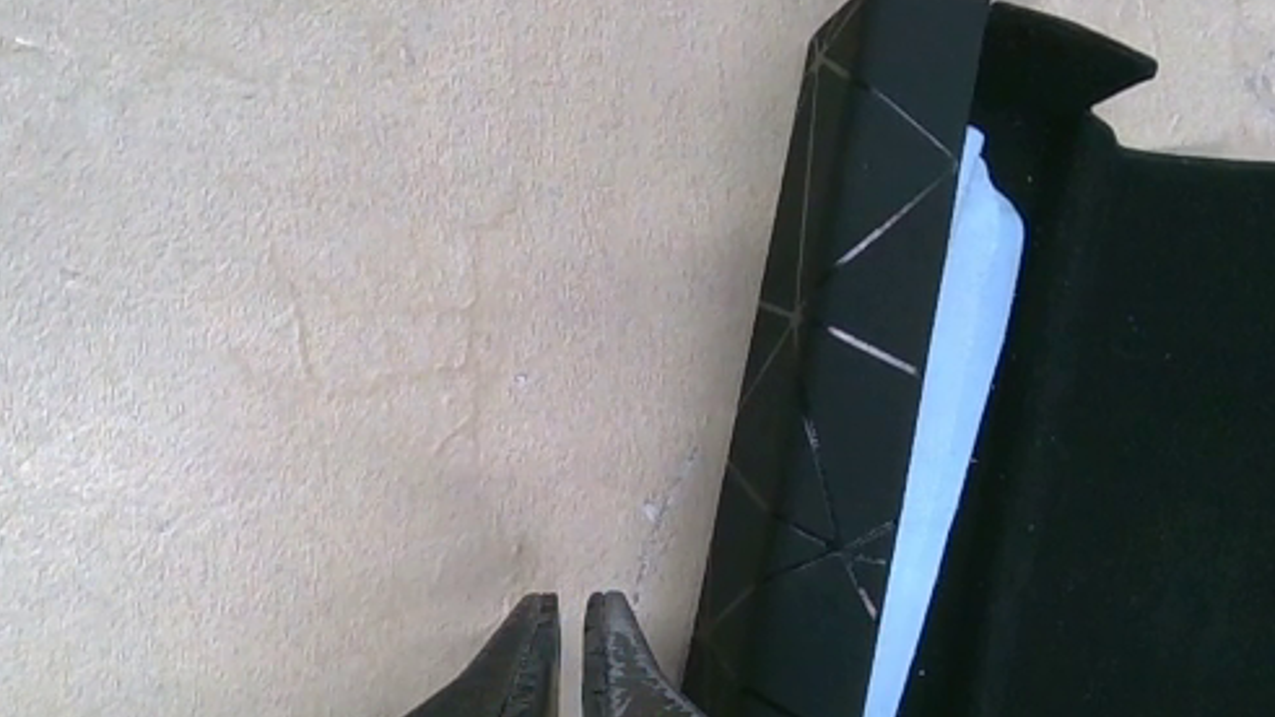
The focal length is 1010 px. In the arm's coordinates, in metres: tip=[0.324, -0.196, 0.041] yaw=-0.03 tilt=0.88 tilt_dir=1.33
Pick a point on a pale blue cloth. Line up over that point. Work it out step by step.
Pale blue cloth: at (938, 437)
Going straight down, the gripper lands at: (542, 595)
Gap right in the picture ≈ 0.072 m
Gap up in the picture ≈ 0.027 m
Picture right, in the arm's axes = (cos(yaw), sin(yaw)) = (cos(-0.03), sin(-0.03)) = (1.000, -0.030)
Picture up, in the arm's axes = (-sin(yaw), cos(yaw)) = (0.030, 1.000)
Move = gap right · picture right + gap up · picture up = 0.072 · (1.000, -0.030) + 0.027 · (0.030, 1.000) = (0.073, 0.025) m
Goal = tip + move = (0.324, -0.196) + (0.073, 0.025) = (0.397, -0.171) m
Length of the move = √(0.073² + 0.025²) = 0.077 m
Lined up to begin with (within 0.02 m)? 0.077 ≥ 0.02, so no
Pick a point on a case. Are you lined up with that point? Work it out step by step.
Case: at (1081, 409)
Going straight down, the gripper lands at: (542, 595)
Gap right in the picture ≈ 0.098 m
Gap up in the picture ≈ 0.033 m
Picture right, in the arm's axes = (cos(yaw), sin(yaw)) = (cos(-0.03), sin(-0.03)) = (1.000, -0.030)
Picture up, in the arm's axes = (-sin(yaw), cos(yaw)) = (0.030, 1.000)
Move = gap right · picture right + gap up · picture up = 0.098 · (1.000, -0.030) + 0.033 · (0.030, 1.000) = (0.099, 0.030) m
Goal = tip + move = (0.324, -0.196) + (0.099, 0.030) = (0.423, -0.166) m
Length of the move = √(0.099² + 0.030²) = 0.103 m
Lined up (within 0.02 m)? 0.103 ≥ 0.02, so no
